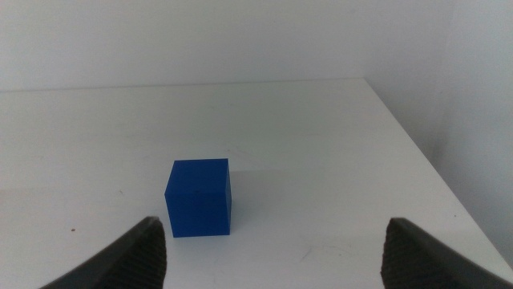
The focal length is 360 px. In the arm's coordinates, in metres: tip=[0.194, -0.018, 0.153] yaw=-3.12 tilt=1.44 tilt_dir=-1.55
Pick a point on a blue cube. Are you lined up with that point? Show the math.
Blue cube: pixel (197, 199)
Going straight down, the gripper lands: below the picture
Gap right in the picture ~ -0.058 m
Gap up in the picture ~ 0.153 m
Picture right, in the arm's axes = (cos(yaw), sin(yaw)) = (cos(-3.12), sin(-3.12)) = (-1.000, -0.022)
Picture up, in the arm's axes = (-sin(yaw), cos(yaw)) = (0.022, -1.000)
Move = gap right * picture right + gap up * picture up = -0.058 * (-1.000, -0.022) + 0.153 * (0.022, -1.000) = (0.061, -0.152) m
Target = tip + move = (0.194, -0.018) + (0.061, -0.152) = (0.255, -0.170) m
Distance to move = sqrt(0.061**2 + (-0.152)**2) = 0.164 m
Lined up (within 0.02 m)? 0.164 >= 0.02, so no
